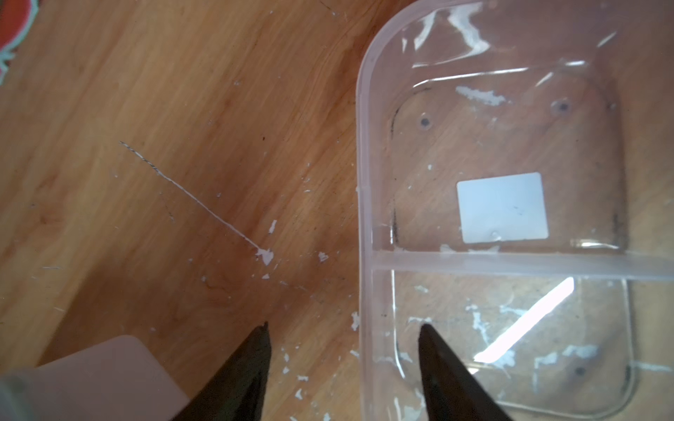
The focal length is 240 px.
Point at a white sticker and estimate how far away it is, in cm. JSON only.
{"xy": [502, 204], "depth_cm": 13.8}
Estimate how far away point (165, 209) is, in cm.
19.7
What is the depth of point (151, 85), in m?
0.207
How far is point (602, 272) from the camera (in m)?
0.125
